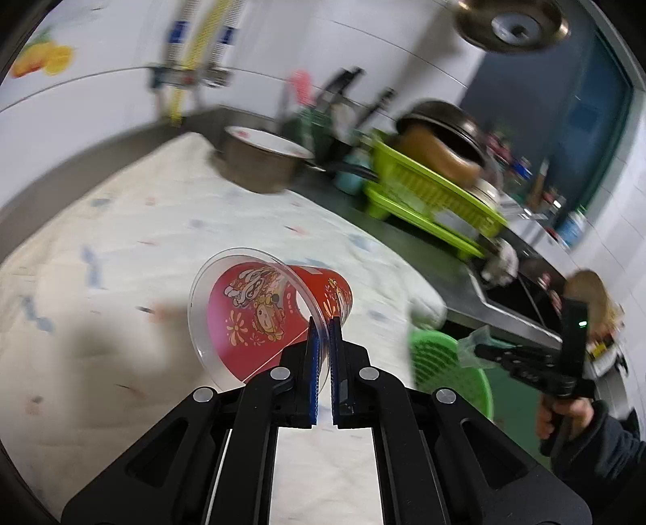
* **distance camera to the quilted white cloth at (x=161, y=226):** 31 centimeters.
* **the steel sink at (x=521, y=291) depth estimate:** 73 centimeters.
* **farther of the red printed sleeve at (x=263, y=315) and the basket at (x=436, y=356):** The basket.
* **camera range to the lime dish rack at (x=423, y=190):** 54 centimeters.
